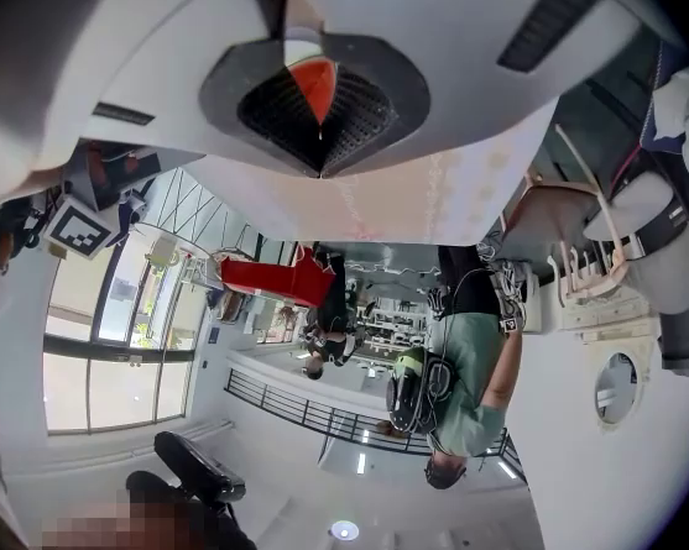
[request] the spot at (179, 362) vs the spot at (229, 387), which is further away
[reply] spot at (229, 387)
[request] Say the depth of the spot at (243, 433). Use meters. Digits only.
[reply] 3.99
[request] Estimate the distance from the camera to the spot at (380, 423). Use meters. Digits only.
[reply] 3.96
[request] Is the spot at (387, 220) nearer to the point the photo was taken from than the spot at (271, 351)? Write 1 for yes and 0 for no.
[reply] 1
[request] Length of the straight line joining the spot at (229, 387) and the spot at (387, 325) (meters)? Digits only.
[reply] 4.84
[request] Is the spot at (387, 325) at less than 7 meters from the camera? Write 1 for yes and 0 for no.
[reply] 1
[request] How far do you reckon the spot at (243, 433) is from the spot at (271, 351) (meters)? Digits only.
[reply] 2.69
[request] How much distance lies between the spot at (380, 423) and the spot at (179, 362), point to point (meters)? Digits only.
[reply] 5.15
